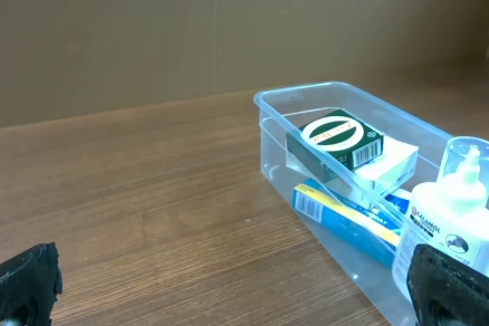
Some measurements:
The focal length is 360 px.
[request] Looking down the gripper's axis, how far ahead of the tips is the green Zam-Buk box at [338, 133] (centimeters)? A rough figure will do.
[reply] 23 centimeters.
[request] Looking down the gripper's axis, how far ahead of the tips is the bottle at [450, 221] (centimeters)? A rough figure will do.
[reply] 11 centimeters.
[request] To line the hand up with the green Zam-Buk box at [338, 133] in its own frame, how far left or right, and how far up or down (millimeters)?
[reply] 94 millimeters right, 74 millimeters down.
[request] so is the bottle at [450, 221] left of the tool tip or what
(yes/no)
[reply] No.
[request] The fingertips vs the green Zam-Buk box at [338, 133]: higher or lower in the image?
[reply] Lower.
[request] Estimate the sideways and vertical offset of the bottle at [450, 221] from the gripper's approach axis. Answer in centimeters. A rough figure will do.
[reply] 14 centimeters right, 8 centimeters down.
